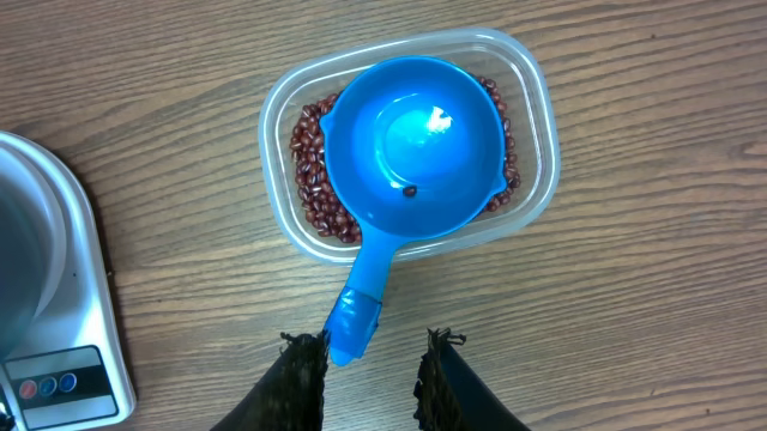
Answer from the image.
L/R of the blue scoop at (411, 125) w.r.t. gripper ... right
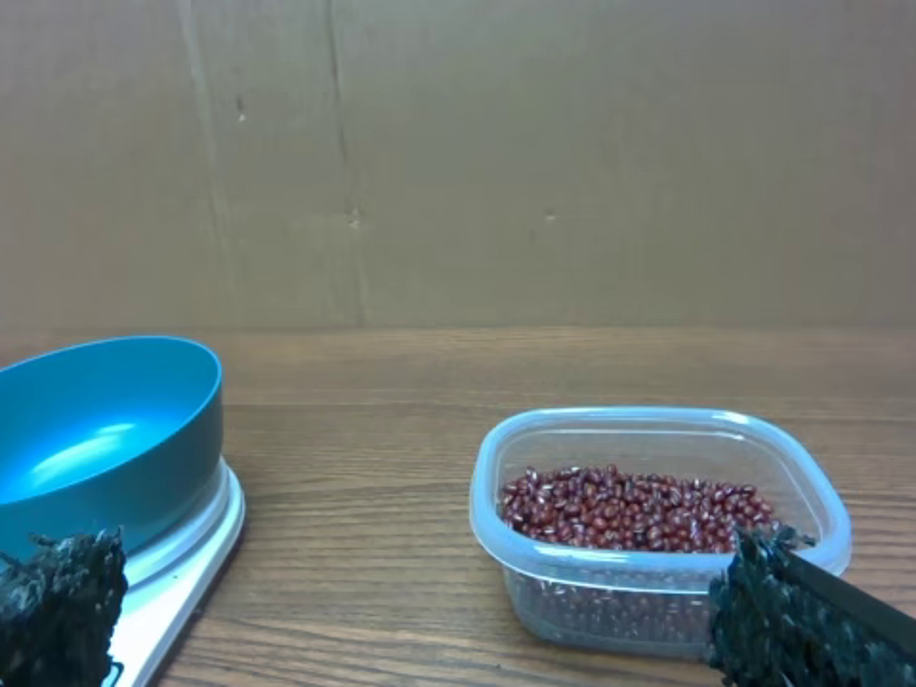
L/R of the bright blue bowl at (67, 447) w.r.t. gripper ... left
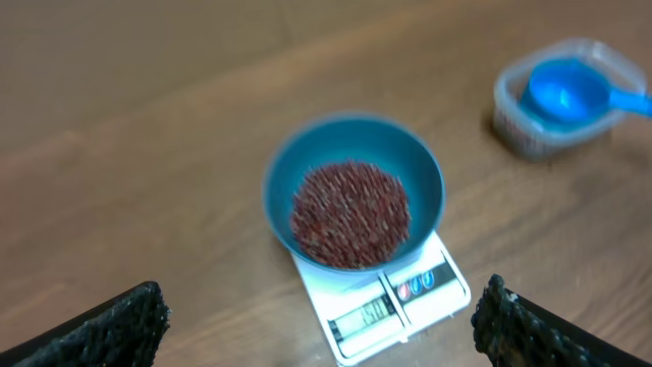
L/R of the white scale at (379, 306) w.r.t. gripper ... right
